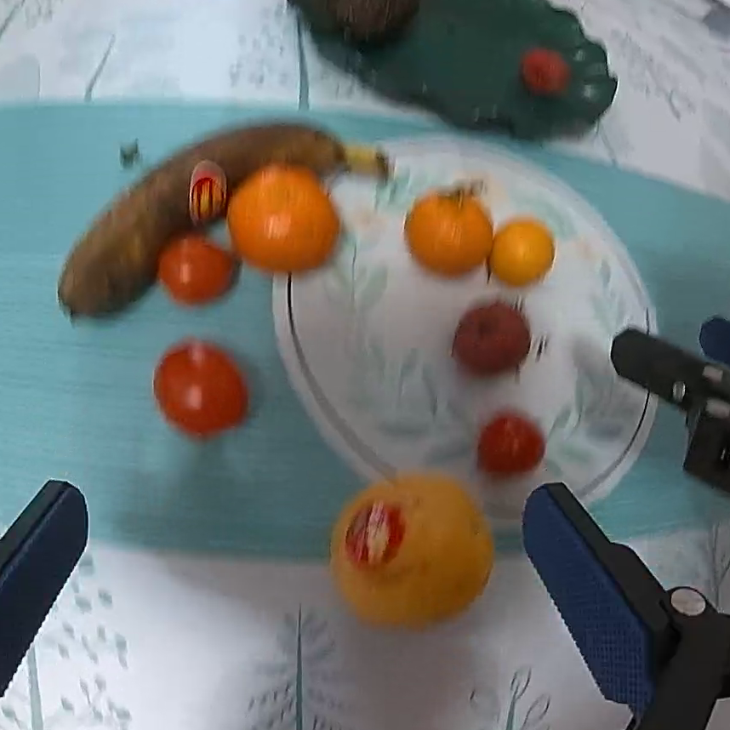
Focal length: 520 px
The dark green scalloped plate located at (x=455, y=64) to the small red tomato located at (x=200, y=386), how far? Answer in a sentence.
A string stretched from the dark green scalloped plate located at (x=455, y=64) to the small red tomato located at (x=200, y=386) would measure 270mm.

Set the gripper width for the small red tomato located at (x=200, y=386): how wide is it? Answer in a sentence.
In reality, the small red tomato located at (x=200, y=386) is 31mm wide.

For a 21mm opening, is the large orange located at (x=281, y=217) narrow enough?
No

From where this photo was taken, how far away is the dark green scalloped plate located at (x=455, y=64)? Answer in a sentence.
The dark green scalloped plate located at (x=455, y=64) lies at roughly 300mm from the camera.

